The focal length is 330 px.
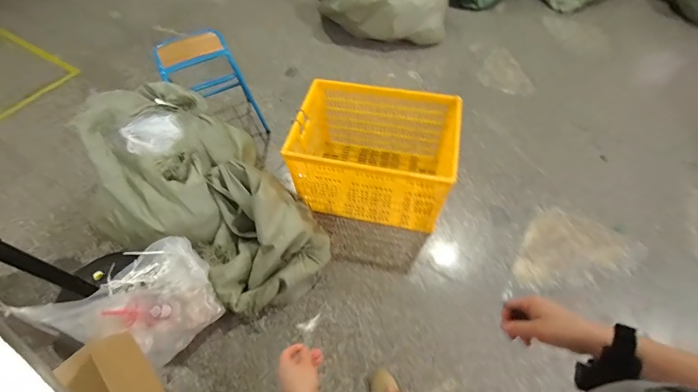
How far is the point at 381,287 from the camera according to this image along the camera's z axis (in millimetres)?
1380

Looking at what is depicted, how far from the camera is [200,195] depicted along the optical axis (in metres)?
1.32

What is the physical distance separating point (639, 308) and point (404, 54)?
1.96 meters

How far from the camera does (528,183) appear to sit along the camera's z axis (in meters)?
1.64

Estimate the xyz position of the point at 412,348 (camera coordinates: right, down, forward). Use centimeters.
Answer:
(24.0, 58.1, 123.8)

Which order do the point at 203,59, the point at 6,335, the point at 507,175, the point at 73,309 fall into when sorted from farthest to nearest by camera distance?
the point at 507,175
the point at 203,59
the point at 73,309
the point at 6,335

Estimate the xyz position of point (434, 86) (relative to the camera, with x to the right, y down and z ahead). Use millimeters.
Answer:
(565, -724, 2151)

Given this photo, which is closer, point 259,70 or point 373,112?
point 373,112

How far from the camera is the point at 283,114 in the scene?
77.33 inches

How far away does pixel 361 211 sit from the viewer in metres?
1.54

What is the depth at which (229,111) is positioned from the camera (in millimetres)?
2013

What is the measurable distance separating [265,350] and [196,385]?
0.26 meters

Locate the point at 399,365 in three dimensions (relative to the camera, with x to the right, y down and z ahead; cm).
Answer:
(18.4, 62.3, 119.5)

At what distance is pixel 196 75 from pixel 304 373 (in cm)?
218.3

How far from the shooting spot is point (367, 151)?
1755 mm

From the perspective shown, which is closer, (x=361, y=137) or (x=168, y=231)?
(x=168, y=231)

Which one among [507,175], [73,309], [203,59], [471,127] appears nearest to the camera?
[73,309]

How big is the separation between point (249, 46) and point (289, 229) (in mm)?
1419

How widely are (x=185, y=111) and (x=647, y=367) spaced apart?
164.6 cm

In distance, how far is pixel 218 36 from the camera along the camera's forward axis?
1523 millimetres

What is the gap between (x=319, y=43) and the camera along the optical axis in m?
2.34

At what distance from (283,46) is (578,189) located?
6.531ft
